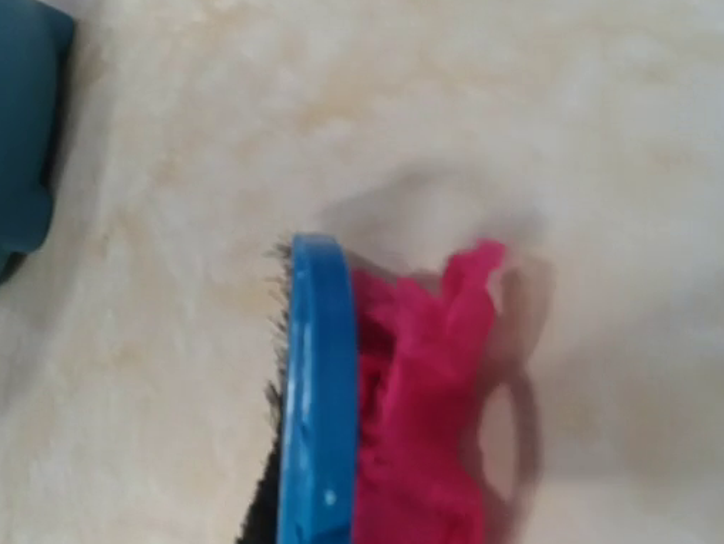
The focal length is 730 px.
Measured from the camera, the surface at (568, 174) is 0.146 m away.
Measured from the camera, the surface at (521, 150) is 0.156 m away.
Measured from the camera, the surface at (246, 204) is 0.226 m away.
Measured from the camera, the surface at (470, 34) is 0.172 m away.
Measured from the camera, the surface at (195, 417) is 0.226 m away.
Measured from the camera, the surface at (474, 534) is 0.139 m away.
